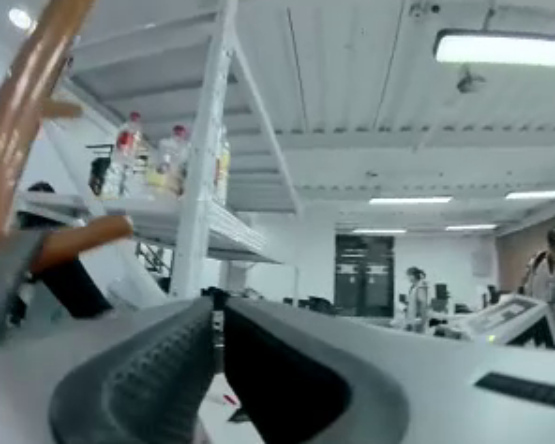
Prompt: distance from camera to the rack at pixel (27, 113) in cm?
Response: 12.5cm

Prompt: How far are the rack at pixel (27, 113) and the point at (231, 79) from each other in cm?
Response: 69.6cm

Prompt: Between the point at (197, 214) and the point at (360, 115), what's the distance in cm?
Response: 287.1cm

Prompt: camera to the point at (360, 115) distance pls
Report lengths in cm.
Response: 288.1cm

